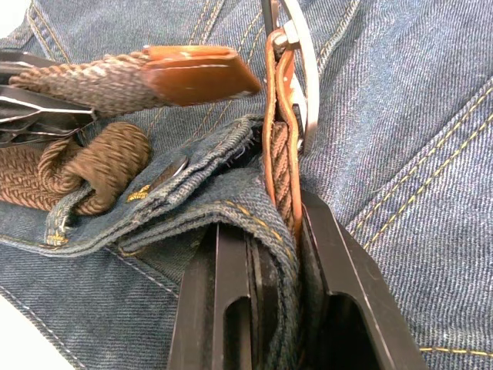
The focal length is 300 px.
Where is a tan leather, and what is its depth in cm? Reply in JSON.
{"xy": [186, 75], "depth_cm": 9.4}
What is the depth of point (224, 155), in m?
0.082
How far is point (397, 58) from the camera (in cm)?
11.4
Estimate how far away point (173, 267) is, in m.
0.098
